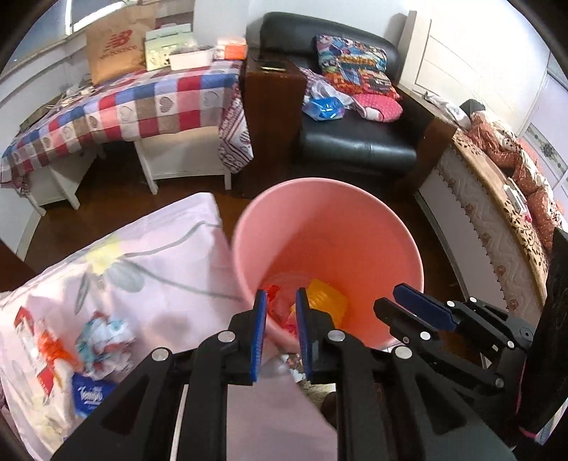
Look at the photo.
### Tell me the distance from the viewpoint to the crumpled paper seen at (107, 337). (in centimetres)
13.7 centimetres.

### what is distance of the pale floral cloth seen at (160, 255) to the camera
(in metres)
0.220 metres.

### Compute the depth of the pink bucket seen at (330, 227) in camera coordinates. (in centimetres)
34.7 centimetres.

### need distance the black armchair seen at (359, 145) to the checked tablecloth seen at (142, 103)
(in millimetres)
766 millimetres.

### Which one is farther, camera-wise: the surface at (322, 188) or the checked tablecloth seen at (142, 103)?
The checked tablecloth seen at (142, 103).

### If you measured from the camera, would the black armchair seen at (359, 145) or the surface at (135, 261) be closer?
The surface at (135, 261).

